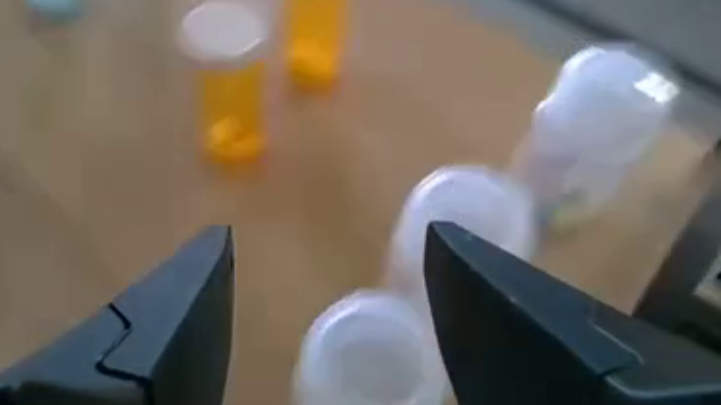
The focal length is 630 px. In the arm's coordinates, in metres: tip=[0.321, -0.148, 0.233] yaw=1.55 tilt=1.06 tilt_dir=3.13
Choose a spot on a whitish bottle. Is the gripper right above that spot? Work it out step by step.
Whitish bottle: at (369, 361)
Where the gripper would land: (333, 326)
Gap right in the picture ≈ 0.007 m
Gap up in the picture ≈ -0.007 m
Picture right, in the arm's axes = (cos(yaw), sin(yaw)) = (cos(1.55), sin(1.55)) = (0.021, 1.000)
Picture up, in the arm's axes = (-sin(yaw), cos(yaw)) = (-1.000, 0.021)
Move = gap right × picture right + gap up × picture up = 0.007 × (0.021, 1.000) + (-0.007) × (-1.000, 0.021) = (0.007, 0.007) m
Target = tip + move = (0.321, -0.148) + (0.007, 0.007) = (0.328, -0.141) m
Length of the move = √(0.007² + 0.007²) = 0.010 m
Lined up (within 0.02 m)? 0.010 < 0.02, so yes
